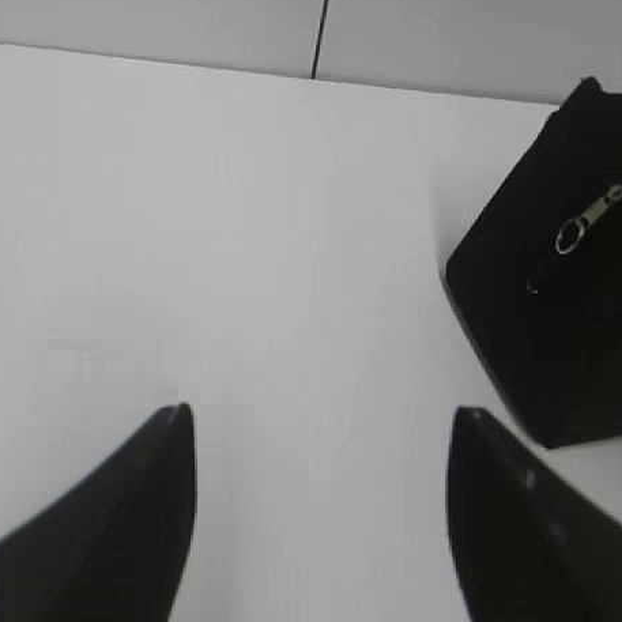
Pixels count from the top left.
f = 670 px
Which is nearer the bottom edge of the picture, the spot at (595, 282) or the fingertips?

The fingertips are nearer the bottom of the picture than the spot at (595, 282).

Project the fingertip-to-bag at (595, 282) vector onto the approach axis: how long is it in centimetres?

Around 23.1 centimeters to go.

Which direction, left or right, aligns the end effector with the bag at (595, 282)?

Right!

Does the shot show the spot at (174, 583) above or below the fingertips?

In the shot, the spot at (174, 583) is below the fingertips.

